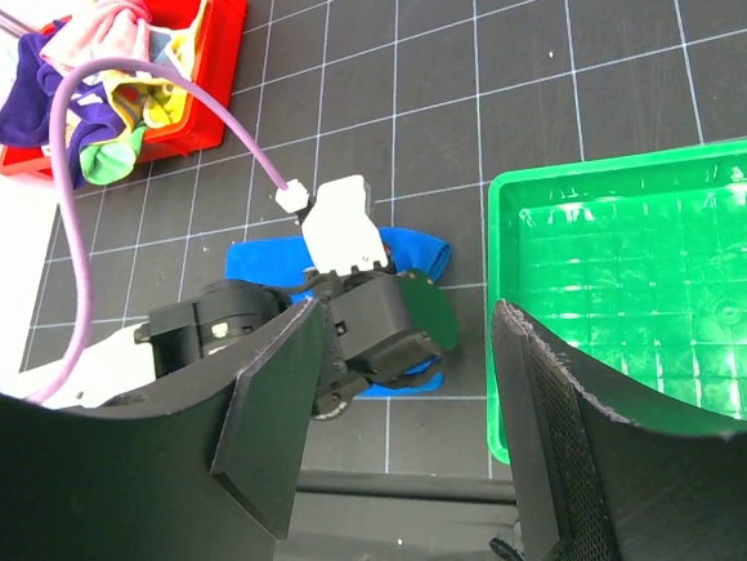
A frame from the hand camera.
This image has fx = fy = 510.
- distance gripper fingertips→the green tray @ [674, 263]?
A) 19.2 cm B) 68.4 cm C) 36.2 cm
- C) 36.2 cm
